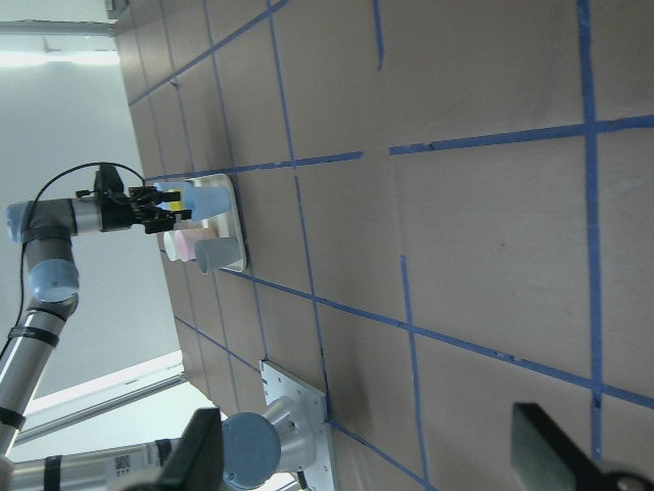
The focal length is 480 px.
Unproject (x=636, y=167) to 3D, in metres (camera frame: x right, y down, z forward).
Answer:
(0.247, -0.063, 0.381)

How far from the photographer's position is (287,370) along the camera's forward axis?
39.35 inches

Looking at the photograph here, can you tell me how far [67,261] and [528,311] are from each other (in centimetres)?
74.9

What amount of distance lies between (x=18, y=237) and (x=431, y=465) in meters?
0.78

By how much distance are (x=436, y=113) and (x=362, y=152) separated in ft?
0.47

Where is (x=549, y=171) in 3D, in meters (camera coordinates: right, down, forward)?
(0.205, -0.069, 0.442)

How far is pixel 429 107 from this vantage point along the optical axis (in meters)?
0.54

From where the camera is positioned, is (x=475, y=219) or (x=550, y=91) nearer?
(x=550, y=91)

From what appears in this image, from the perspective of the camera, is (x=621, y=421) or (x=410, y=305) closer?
(x=621, y=421)

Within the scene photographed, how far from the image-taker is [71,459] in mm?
691

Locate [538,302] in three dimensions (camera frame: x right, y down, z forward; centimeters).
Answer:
(21.1, 5.7, 48.1)

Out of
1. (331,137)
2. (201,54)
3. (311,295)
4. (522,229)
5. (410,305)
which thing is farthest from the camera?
(201,54)

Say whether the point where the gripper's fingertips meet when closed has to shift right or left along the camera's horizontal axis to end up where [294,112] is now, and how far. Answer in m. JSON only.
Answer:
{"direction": "left", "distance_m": 0.067}

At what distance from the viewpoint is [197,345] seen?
1.50 metres

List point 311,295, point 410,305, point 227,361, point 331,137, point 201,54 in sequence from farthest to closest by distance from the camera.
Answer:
point 227,361
point 201,54
point 311,295
point 331,137
point 410,305

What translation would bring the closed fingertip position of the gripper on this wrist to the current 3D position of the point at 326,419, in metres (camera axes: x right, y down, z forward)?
(-0.017, 0.269, 0.732)

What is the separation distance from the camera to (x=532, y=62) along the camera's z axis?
431mm

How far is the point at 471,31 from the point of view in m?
0.47

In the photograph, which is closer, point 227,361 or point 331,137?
point 331,137

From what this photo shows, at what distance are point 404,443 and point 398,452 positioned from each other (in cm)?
2.9

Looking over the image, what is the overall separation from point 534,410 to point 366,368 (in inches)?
25.21

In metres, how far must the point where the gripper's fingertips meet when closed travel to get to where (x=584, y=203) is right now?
0.35

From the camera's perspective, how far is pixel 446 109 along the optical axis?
20.51 inches

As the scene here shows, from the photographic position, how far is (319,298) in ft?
2.72

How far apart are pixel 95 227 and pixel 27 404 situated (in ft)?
1.07

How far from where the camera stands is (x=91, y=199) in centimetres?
90.2

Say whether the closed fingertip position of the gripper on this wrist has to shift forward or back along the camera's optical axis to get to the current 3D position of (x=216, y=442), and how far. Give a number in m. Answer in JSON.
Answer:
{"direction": "back", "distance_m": 0.022}
